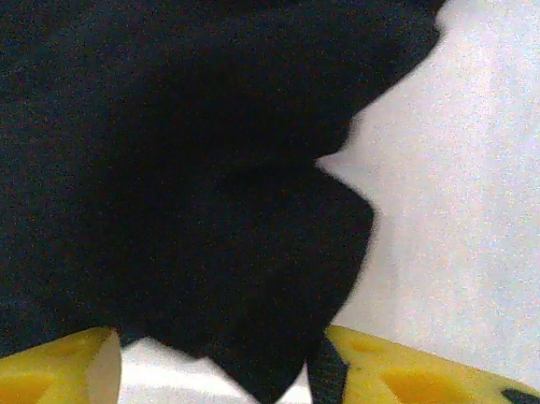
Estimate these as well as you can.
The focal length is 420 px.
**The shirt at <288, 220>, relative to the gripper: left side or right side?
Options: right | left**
right

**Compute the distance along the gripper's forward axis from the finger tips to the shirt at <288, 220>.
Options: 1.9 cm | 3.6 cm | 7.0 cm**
1.9 cm

